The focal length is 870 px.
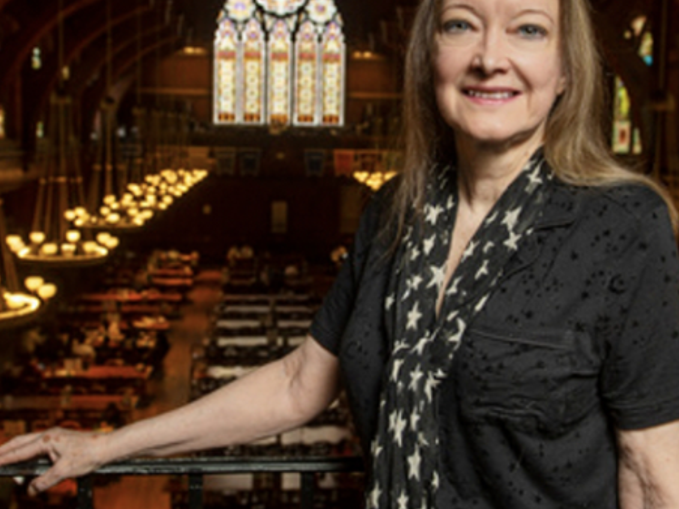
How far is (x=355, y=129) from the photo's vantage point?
26.0m

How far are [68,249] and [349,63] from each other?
19424mm

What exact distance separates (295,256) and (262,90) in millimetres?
6043

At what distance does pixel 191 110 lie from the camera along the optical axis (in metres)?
26.1

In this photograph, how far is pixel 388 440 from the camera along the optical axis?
139cm

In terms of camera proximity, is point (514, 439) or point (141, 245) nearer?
point (514, 439)

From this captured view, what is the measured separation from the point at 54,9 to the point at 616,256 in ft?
39.6

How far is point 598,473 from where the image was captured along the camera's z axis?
129 centimetres

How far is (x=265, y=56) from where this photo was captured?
2656 centimetres

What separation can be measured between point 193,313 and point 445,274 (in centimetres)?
1814

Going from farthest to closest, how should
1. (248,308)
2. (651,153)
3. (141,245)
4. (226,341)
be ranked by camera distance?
(141,245) > (248,308) > (226,341) > (651,153)

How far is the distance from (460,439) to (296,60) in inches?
1029

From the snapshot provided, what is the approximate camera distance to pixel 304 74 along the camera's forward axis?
87.7ft

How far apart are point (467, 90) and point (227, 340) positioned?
13083mm

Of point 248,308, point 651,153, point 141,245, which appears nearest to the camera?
point 651,153

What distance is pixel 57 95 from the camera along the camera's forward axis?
8.59 m

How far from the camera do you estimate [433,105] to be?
1.60 meters

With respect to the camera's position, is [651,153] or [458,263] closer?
[458,263]

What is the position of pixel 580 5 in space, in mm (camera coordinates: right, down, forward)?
(378, -392, 1377)

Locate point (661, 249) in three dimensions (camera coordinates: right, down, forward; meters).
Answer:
(0.44, -0.01, 1.23)

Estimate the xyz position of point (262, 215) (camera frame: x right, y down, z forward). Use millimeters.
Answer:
(-2257, -1140, 25327)

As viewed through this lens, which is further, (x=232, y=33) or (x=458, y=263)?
(x=232, y=33)

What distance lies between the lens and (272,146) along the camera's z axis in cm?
2508
